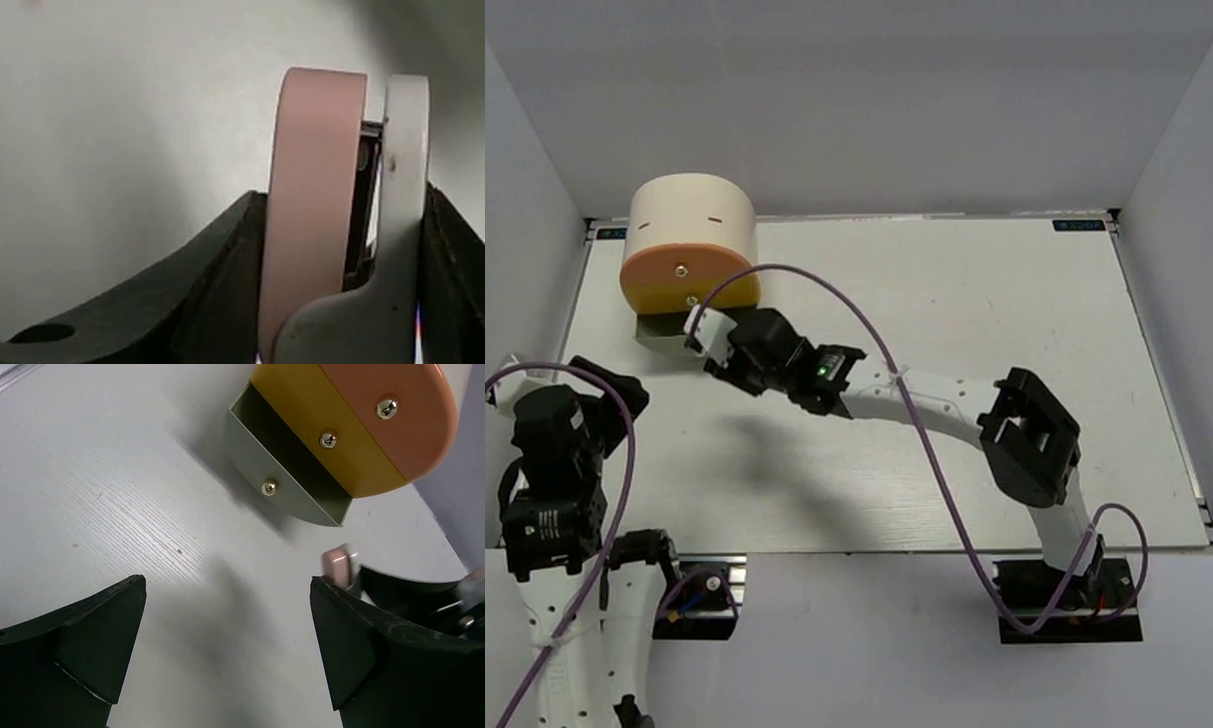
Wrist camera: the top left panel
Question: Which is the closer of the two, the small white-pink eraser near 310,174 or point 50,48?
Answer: The small white-pink eraser near 310,174, it seems.

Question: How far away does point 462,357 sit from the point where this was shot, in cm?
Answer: Maybe 7.4 centimeters.

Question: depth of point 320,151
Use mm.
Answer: I'd say 124 millimeters.

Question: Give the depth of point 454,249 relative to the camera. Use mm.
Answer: That's 106 millimeters.

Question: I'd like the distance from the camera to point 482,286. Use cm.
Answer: About 9.1 centimeters from the camera.

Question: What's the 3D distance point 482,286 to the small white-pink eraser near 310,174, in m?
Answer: 0.042 meters

